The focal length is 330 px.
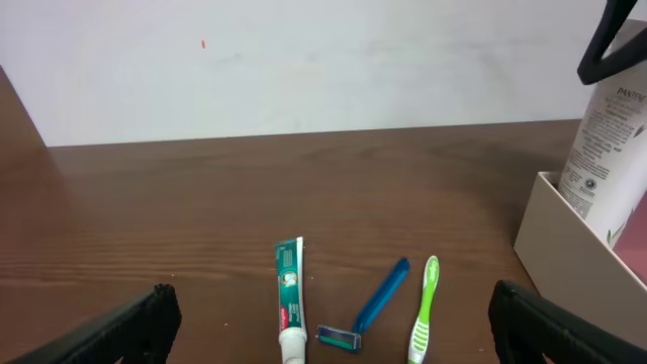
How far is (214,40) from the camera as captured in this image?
527mm

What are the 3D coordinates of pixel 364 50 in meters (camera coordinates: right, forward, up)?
(0.063, 0.536, 0.217)

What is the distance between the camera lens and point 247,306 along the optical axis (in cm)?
29.5

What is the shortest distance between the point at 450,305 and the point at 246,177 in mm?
328

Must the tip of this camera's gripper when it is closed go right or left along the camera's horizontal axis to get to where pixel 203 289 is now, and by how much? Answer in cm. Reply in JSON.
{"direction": "left", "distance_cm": 11.7}

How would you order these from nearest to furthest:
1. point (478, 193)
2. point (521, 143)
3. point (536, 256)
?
point (536, 256)
point (478, 193)
point (521, 143)

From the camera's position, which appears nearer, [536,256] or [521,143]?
[536,256]

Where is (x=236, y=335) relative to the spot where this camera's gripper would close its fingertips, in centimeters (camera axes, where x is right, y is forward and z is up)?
(-7.4, 17.6, -9.3)

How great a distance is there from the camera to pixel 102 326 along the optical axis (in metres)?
0.070

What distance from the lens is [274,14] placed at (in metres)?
0.506

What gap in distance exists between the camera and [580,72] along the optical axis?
20.9 cm

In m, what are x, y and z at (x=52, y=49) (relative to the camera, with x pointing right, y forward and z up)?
(-0.449, 0.532, 0.219)

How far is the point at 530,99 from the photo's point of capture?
0.583 meters

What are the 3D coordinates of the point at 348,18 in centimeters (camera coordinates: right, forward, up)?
(3.5, 50.9, 25.6)

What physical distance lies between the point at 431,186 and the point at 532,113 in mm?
312

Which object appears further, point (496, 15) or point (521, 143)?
point (521, 143)

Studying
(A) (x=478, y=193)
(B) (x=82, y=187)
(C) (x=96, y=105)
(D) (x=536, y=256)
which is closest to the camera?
(D) (x=536, y=256)

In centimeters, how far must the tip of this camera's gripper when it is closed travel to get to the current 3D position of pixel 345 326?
19.9

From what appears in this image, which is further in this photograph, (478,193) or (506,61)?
(506,61)

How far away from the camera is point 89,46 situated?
52.9 cm

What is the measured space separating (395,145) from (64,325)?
48.1 centimetres

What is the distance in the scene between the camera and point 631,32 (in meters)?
0.191

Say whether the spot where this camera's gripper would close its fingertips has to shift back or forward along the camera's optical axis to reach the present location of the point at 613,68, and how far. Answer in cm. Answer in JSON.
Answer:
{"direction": "forward", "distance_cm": 9.0}

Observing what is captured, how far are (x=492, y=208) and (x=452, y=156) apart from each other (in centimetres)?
13.8

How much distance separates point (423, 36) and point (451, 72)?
0.264 feet

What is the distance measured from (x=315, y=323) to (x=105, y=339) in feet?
0.759

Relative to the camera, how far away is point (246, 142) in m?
0.597
